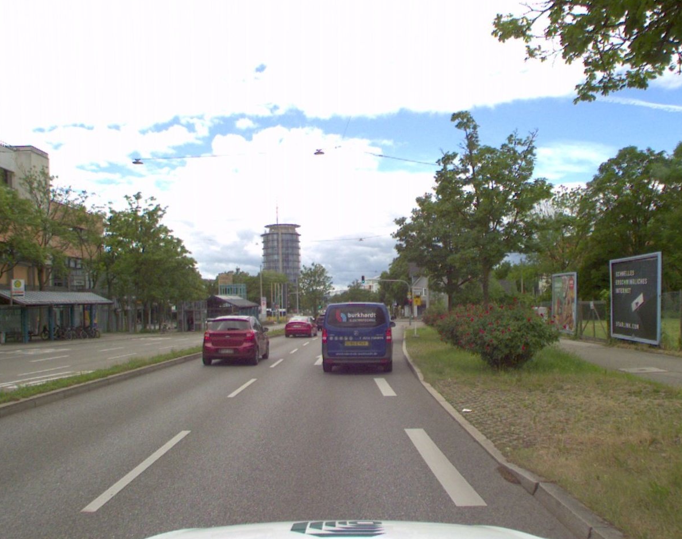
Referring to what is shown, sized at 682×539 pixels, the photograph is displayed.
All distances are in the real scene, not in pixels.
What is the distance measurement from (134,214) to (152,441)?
5291 centimetres

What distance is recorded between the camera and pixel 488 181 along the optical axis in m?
14.4

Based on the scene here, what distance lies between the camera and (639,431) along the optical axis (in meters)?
6.10

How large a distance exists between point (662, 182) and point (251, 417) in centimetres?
4825

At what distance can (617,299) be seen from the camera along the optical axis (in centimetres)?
2048

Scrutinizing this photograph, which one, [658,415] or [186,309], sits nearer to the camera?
[658,415]

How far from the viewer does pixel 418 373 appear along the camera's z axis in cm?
1328

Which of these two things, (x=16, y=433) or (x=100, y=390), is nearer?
(x=16, y=433)

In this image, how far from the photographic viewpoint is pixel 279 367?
53.5 ft

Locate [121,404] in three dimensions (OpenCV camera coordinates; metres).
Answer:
(-3.81, 2.32, 9.41)

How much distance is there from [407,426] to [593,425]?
2312 mm

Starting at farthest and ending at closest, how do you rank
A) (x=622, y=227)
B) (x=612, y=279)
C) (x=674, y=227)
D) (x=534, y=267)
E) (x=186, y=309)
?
(x=534, y=267) > (x=186, y=309) > (x=622, y=227) > (x=674, y=227) > (x=612, y=279)

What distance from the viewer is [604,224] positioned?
51.5 meters

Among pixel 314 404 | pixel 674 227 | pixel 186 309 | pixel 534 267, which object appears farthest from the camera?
pixel 534 267

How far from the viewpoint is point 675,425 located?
260 inches

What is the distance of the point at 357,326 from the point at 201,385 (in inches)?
161

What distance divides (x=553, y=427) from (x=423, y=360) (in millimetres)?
9573

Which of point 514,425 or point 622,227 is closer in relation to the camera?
point 514,425

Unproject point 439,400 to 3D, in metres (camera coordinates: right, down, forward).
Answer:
(1.68, 2.25, 9.52)

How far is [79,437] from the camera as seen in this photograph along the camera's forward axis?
6.90 meters

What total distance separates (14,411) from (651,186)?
2320 inches

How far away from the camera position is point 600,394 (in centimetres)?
943

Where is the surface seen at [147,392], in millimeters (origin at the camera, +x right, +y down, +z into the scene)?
(-3880, 2444, 10893)
